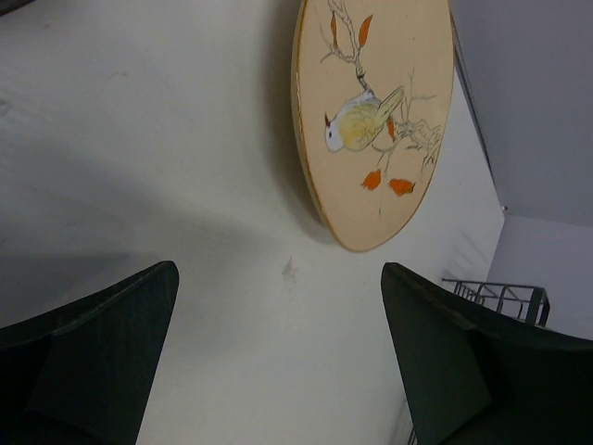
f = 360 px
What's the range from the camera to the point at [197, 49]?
15.3cm
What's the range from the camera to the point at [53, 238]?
12.7cm
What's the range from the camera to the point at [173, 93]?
14.9cm
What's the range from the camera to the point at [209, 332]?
19.2cm
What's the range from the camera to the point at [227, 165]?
17.8cm
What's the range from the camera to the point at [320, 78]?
20.1cm
